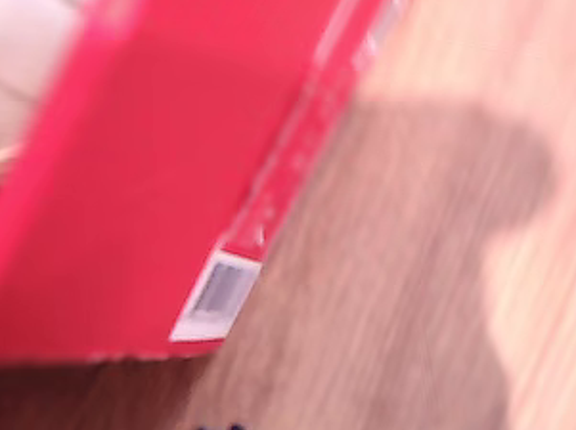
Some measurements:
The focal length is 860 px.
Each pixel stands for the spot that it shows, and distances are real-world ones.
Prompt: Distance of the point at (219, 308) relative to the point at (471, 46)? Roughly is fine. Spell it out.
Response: Three inches

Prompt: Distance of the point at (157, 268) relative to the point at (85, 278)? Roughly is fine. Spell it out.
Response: One inch

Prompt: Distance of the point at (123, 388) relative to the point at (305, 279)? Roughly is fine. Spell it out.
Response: Two inches

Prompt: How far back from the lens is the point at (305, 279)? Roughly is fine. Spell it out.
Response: Eight inches

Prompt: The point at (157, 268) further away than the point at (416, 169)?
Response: No

